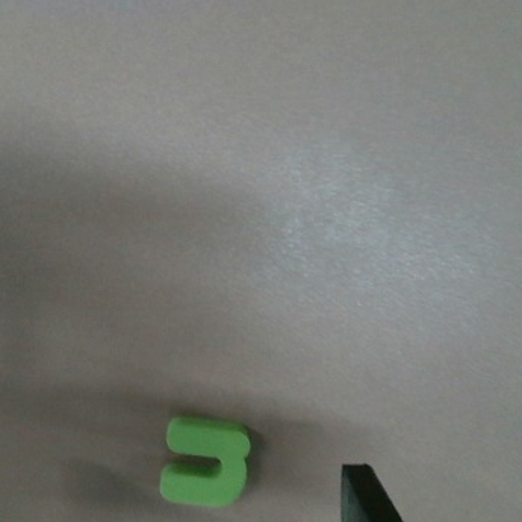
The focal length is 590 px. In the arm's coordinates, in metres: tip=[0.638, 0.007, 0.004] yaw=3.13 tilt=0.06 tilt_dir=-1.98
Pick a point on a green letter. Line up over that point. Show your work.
Green letter: pixel (235, 469)
Going straight down, the gripper lands at: (170, 471)
Offset right in the picture ≈ 0.019 m
Offset up in the picture ≈ 0.000 m
Picture right, in the arm's axes = (cos(yaw), sin(yaw)) = (cos(3.13), sin(3.13)) = (-1.000, 0.012)
Picture up, in the arm's axes = (-sin(yaw), cos(yaw)) = (-0.012, -1.000)
Move = offset right * picture right + offset up * picture up = 0.019 * (-1.000, 0.012) + 0.000 * (-0.012, -1.000) = (-0.019, 0.000) m
Goal = tip + move = (0.638, 0.007) + (-0.019, 0.000) = (0.619, 0.007) m
Length of the move = sqrt((-0.019)^2 + 0.000^2) = 0.019 m
Lined up already (within 0.02 m)? 0.019 < 0.02, so yes
